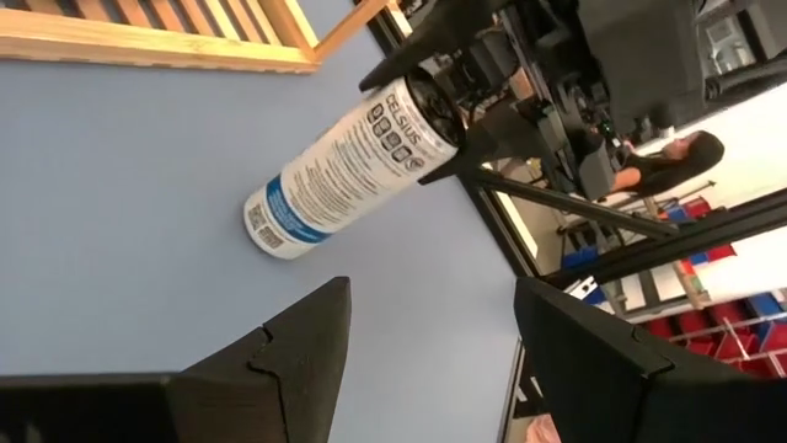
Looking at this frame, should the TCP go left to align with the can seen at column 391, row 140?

yep

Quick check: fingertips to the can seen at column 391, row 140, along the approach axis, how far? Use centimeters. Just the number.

11.7

